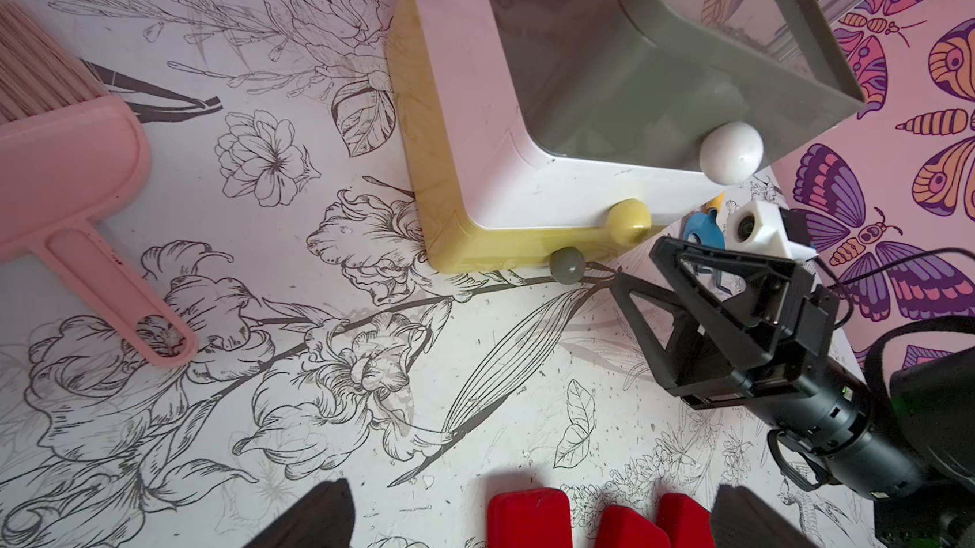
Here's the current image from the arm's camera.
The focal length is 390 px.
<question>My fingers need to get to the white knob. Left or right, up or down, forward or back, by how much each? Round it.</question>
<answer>right: 0.10 m, up: 0.06 m and forward: 0.13 m</answer>
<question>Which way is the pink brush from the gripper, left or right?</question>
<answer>left</answer>
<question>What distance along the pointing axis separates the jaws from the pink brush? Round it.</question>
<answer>approx. 0.14 m</answer>
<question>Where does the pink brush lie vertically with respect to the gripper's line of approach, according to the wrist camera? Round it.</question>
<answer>up: 0.06 m</answer>
